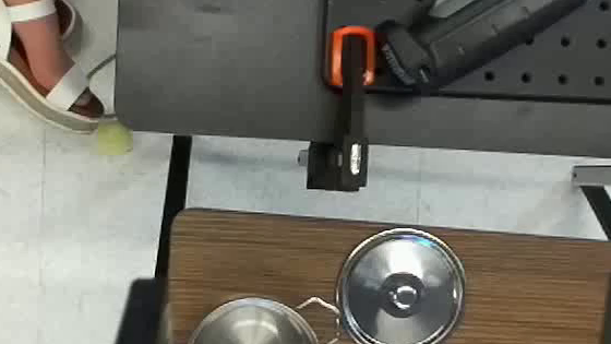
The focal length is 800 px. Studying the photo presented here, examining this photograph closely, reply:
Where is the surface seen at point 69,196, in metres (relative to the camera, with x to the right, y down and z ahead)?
(-0.393, 0.040, 1.307)

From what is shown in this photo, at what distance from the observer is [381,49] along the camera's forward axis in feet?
1.913

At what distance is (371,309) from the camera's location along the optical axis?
1.978 feet

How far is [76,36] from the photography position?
1327 mm

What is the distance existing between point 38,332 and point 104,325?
0.110 meters

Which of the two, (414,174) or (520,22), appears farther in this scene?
(414,174)

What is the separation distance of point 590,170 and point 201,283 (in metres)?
0.988

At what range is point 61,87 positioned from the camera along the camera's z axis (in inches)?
45.63

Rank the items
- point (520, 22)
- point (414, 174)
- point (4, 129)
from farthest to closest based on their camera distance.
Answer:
point (414, 174), point (4, 129), point (520, 22)

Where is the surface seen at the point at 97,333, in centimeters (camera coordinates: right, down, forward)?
(-35.3, 27.4, 132.6)

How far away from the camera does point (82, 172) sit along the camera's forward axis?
1307 mm

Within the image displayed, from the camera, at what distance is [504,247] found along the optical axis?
614mm

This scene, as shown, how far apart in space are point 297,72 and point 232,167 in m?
0.771

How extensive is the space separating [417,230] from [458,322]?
0.253ft

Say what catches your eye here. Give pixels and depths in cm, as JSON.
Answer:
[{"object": "black bench", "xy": [222, 69], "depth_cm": 59.9}]

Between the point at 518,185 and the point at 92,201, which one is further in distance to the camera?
the point at 518,185

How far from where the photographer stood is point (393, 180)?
140.7 centimetres

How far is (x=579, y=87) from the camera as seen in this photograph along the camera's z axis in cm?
60.5
